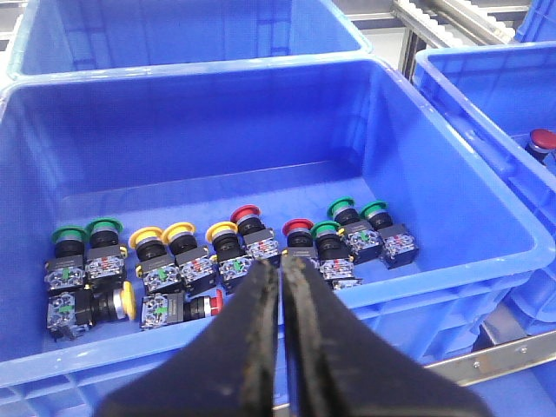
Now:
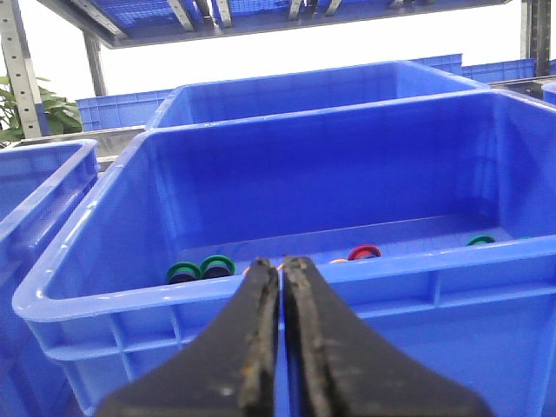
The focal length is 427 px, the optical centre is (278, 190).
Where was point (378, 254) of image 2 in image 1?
[258, 213]
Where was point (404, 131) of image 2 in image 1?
[290, 91]
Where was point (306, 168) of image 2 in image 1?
[194, 123]
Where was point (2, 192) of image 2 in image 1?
out of view
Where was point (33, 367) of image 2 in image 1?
out of view
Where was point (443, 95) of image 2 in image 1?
[329, 59]
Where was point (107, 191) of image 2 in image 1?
out of view
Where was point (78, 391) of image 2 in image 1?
out of view
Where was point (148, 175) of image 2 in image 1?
[17, 140]
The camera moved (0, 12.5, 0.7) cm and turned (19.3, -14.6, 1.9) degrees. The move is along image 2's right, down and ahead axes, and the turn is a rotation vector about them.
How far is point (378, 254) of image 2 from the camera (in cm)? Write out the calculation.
Same point in image 1: (258, 213)
Lens distortion: small
Without the rotation = (258, 213) rotated by (-19.3, 14.6, -1.9) degrees = (376, 368)
Disparity in y = 368 - 254 = 114 px
Pixels from centre = 368 - 190 = 178 px
Depth = (focal length × move down - pixels from centre × move ahead) / disparity = (427 × 12.5 - 178 × 0.7) / 114 = (5337.5 - 124.6) / 114 = 5212.9 / 114 = 45.7 cm
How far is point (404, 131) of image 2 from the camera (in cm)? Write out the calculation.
Same point in image 1: (290, 91)
Lens distortion: small
Without the rotation = (290, 91) rotated by (-19.3, 14.6, -1.9) degrees = (401, 234)
Disparity in y = 234 - 131 = 103 px
Pixels from centre = 234 - 190 = 44 px
Depth = (focal length × move down - pixels from centre × move ahead) / disparity = (427 × 12.5 - 44 × 0.7) / 103 = (5337.5 - 30.8) / 103 = 5306.7 / 103 = 51.5 cm
